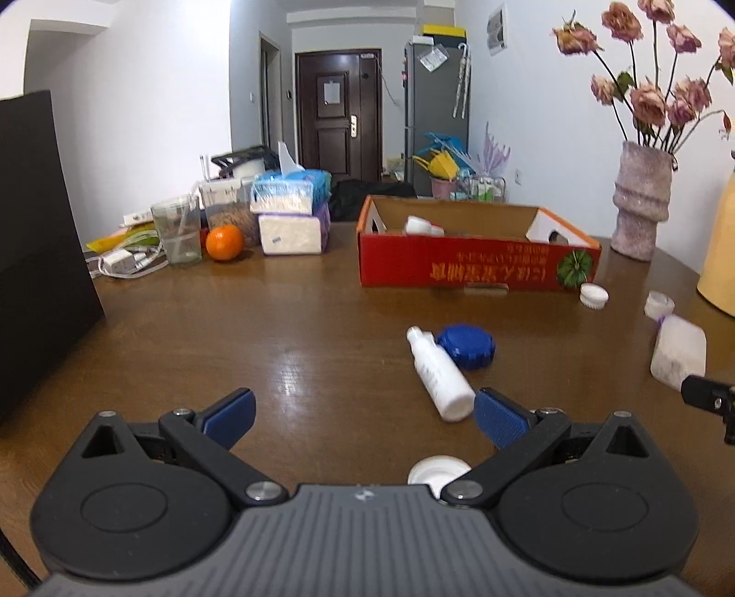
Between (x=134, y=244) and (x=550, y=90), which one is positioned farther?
(x=550, y=90)

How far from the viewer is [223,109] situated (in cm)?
223.6

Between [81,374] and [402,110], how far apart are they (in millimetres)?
4789

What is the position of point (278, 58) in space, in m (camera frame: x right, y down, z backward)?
(-1.048, -2.971, -3.230)

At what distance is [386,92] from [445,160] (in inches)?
91.27

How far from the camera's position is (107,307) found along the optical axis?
1.307 feet

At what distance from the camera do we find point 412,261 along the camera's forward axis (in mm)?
408

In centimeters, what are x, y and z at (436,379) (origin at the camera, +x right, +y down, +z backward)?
(5.1, 5.3, -24.6)

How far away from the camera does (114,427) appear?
72mm

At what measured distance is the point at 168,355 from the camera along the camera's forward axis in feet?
1.01

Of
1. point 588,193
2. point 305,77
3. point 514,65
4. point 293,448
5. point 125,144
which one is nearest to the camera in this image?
point 293,448

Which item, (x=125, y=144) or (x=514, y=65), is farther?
(x=125, y=144)

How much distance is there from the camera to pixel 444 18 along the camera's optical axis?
8.641 feet

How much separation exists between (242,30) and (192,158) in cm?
126.4

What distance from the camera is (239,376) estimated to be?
0.28m

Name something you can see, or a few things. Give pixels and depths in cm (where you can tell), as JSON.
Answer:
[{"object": "white spray bottle", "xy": [440, 374], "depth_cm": 24.6}, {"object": "white cap", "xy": [593, 295], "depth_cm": 37.7}, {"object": "blue lid", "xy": [466, 346], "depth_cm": 28.9}, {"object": "translucent white bottle", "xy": [678, 351]}, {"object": "red cardboard box", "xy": [459, 269], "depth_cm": 41.0}, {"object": "white lid", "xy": [437, 470], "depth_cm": 18.5}]

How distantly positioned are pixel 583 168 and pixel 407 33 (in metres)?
3.90

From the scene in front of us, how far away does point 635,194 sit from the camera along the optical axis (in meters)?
0.50
